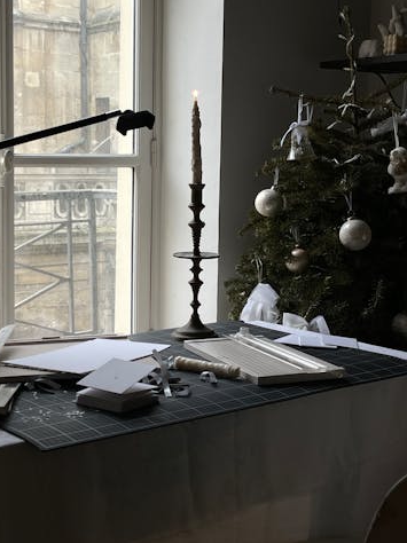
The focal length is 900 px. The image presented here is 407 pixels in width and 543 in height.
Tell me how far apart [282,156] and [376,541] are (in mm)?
1400

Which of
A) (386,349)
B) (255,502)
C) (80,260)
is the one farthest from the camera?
(80,260)

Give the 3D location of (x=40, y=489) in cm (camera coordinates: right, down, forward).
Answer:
(-24, 32, 132)

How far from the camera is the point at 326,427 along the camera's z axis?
1.66 metres

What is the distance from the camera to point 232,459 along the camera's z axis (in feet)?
5.03

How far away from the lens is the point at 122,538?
1.40 m

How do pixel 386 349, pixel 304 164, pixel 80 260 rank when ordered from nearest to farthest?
1. pixel 386 349
2. pixel 304 164
3. pixel 80 260

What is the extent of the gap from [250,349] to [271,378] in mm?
217

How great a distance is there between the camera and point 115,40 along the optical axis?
9.49 feet

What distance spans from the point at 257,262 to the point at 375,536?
1244 millimetres

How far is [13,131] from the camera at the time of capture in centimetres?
269

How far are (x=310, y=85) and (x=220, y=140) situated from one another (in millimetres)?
418

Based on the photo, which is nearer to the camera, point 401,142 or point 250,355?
point 250,355

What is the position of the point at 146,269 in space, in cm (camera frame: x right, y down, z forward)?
(-19, -1, 304)

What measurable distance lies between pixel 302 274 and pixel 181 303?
64 centimetres

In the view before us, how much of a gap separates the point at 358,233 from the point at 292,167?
1.07 feet

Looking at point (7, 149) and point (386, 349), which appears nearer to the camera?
point (386, 349)

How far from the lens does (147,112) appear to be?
1.72m

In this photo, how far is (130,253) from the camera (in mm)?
3013

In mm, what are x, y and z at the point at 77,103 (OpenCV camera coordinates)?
(-402, -535, 2830)

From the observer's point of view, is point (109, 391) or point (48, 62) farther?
point (48, 62)

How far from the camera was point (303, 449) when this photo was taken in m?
1.63

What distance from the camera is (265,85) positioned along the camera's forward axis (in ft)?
9.43
